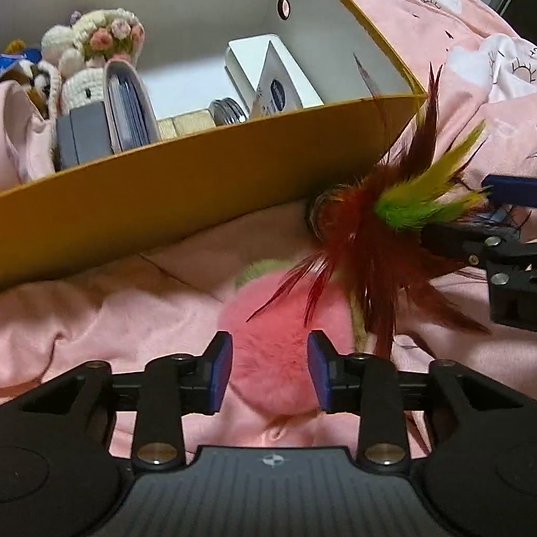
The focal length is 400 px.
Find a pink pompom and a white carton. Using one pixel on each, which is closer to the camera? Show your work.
Pink pompom: at (281, 332), depth ≈ 21.3 cm
White carton: at (245, 59), depth ≈ 29.7 cm
Depths: 21.3 < 29.7
Closer to the camera: pink pompom
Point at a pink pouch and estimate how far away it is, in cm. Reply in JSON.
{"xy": [6, 135], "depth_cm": 14.0}
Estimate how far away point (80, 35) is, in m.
0.220
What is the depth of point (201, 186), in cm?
19.9
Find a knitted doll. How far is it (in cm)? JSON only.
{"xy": [88, 53], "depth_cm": 22.9}
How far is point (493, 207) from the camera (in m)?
0.204
